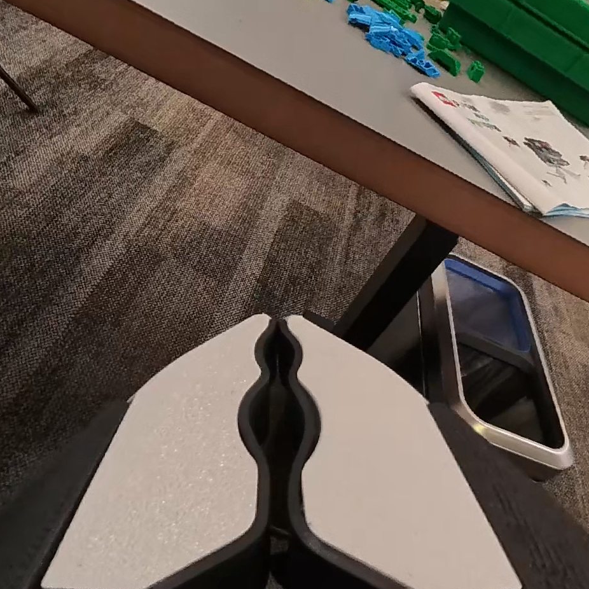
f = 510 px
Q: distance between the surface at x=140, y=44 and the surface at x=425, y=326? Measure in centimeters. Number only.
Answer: 64.3
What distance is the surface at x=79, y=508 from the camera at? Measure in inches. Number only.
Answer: 2.8
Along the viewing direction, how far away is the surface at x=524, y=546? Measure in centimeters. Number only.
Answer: 6.7
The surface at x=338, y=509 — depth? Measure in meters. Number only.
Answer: 0.072
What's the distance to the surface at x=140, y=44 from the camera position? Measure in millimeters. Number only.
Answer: 290
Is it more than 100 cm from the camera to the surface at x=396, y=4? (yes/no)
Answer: no
